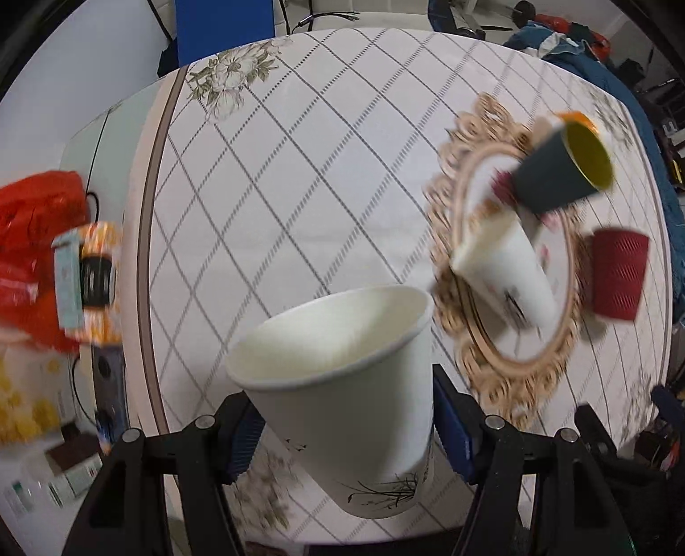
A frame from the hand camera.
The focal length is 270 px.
- Give a pixel on an ink grass drawing, and its distance along the optical axis in cm.
- [395, 493], 7.8 cm
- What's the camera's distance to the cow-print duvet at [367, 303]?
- The camera can't see the cow-print duvet from here.
